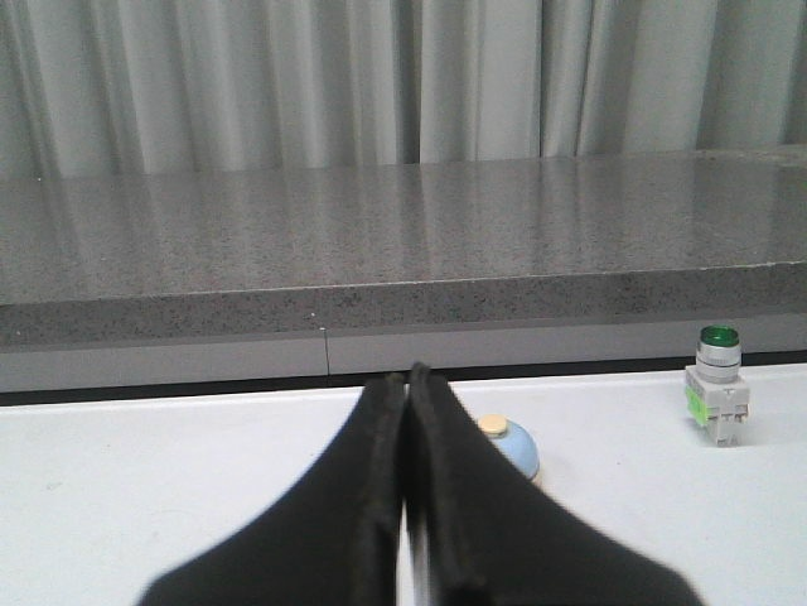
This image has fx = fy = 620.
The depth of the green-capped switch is 0.429m.
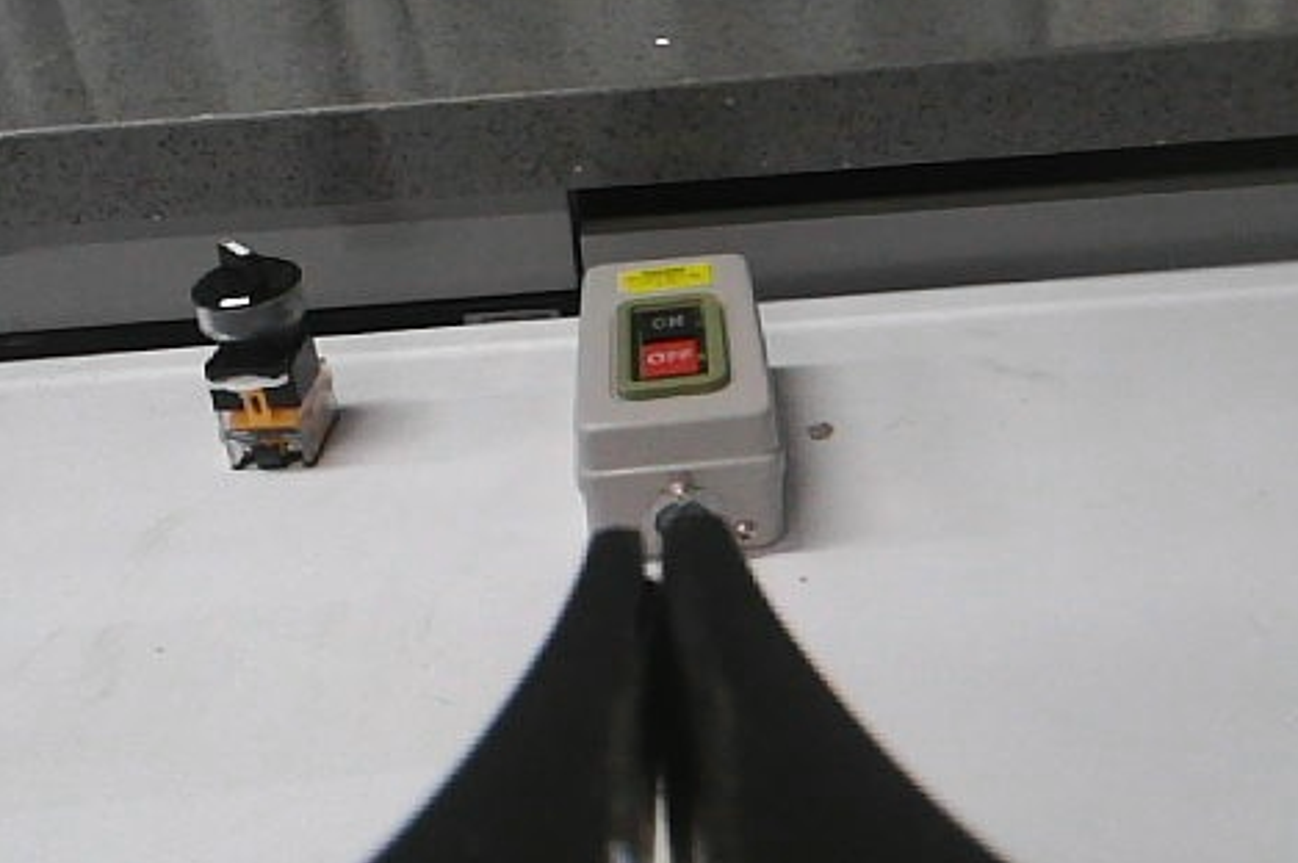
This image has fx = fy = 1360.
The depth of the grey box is 0.386m.
